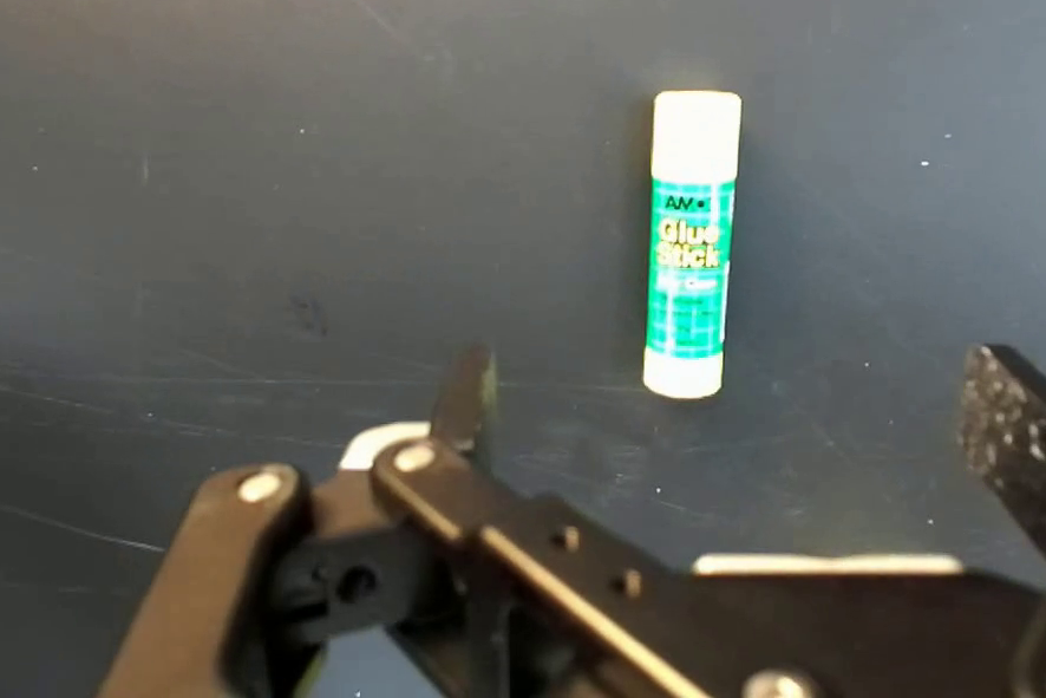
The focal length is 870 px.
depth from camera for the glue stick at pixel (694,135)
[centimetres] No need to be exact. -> 31 cm
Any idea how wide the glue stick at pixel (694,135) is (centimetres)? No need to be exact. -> 3 cm
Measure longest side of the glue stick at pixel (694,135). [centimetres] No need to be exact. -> 12 cm
